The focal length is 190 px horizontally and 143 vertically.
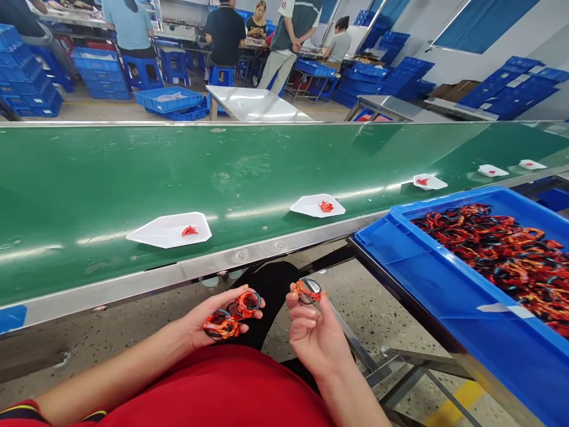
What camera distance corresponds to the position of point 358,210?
1.727ft

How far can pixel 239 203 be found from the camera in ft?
1.34

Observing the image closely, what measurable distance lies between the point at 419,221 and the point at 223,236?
0.44 metres

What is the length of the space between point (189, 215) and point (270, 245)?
169 mm

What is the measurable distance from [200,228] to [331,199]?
0.32 metres

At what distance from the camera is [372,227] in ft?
1.40

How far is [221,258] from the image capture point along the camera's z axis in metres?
0.30

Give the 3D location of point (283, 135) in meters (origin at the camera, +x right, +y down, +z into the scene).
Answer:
(-0.010, -0.389, 0.727)

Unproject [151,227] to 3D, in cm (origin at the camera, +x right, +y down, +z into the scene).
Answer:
(-23.0, 3.3, 28.1)

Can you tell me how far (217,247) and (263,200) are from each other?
184 mm

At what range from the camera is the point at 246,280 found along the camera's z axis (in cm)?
60.7

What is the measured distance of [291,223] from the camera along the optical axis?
42.2 cm

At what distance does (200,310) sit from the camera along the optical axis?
247mm

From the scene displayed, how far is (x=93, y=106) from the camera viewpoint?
1.55 meters

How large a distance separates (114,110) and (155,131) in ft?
6.61

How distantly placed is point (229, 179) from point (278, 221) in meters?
0.19

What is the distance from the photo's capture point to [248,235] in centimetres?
36.4

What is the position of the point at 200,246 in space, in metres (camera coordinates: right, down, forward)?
(-0.156, 0.083, 0.319)
